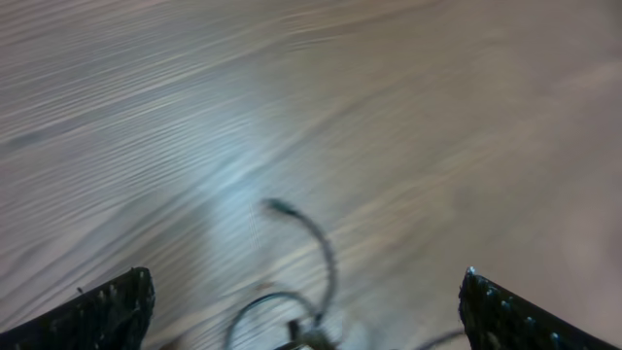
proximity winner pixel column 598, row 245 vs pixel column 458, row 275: pixel column 458, row 275
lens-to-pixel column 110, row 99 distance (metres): 0.303
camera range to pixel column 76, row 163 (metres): 0.287
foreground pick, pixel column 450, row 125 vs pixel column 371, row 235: pixel column 371, row 235
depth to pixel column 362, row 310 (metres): 0.355
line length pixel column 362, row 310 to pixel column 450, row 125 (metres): 0.271
